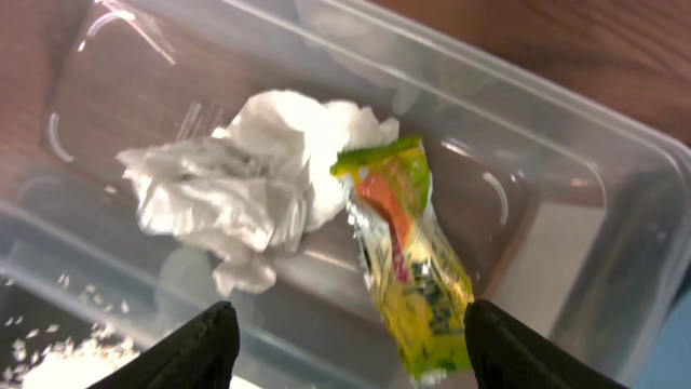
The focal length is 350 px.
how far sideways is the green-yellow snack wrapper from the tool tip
right: 0.035 m
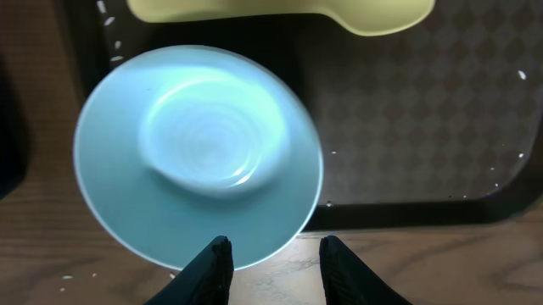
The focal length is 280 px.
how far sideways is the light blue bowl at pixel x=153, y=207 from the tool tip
left: 0.072 m
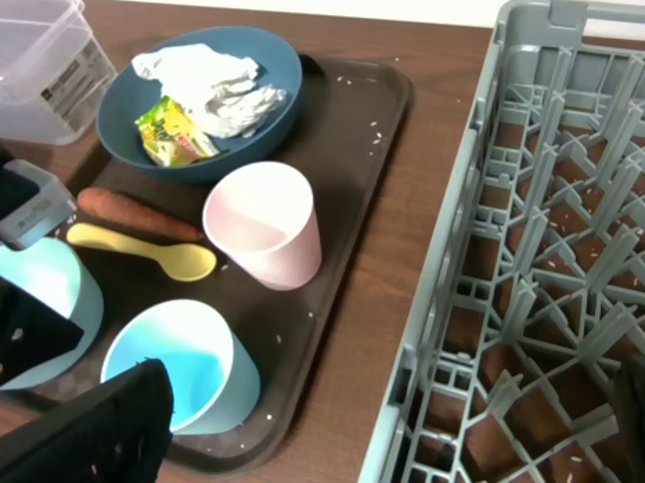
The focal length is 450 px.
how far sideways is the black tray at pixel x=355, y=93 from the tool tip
left: 0.033 m
